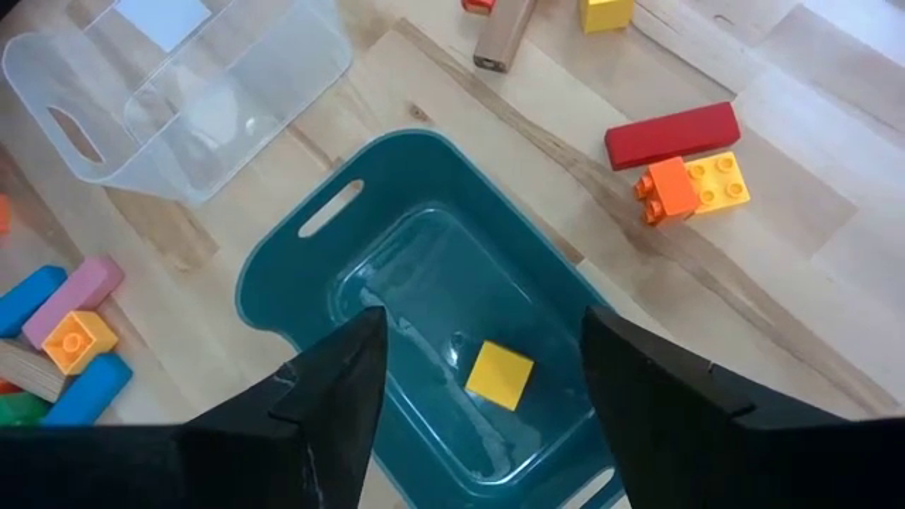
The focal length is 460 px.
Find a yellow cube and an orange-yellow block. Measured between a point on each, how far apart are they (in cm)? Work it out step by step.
Yellow cube: pixel (498, 371), depth ≈ 25.7 cm
Orange-yellow block: pixel (695, 180), depth ≈ 27.0 cm
Difference in the image plane ≈ 16.0 cm
Depth difference = 27.0 - 25.7 = 1.3 cm
Distance = √(difference in the image plane² + depth difference²) = √(16.0² + 1.3²) = 16.1 cm
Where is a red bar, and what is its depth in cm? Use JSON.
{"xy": [672, 133], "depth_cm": 28.4}
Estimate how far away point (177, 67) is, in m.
0.38
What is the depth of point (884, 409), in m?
0.25
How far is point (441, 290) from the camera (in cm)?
30.2
